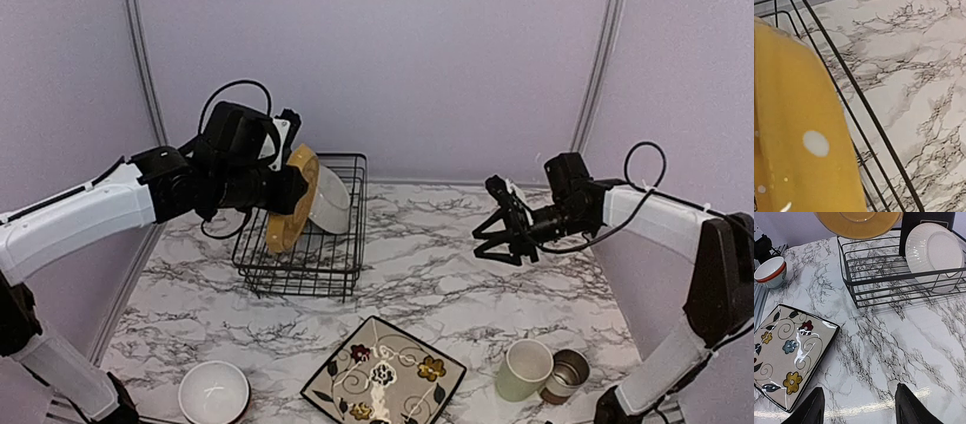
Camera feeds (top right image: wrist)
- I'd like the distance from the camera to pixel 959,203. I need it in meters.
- 0.382m
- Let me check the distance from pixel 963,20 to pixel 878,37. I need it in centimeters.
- 21.9cm
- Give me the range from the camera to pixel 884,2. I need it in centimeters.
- 56.4cm
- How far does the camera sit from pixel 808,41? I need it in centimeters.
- 48.3cm
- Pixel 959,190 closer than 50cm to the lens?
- Yes
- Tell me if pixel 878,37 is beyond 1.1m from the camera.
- No
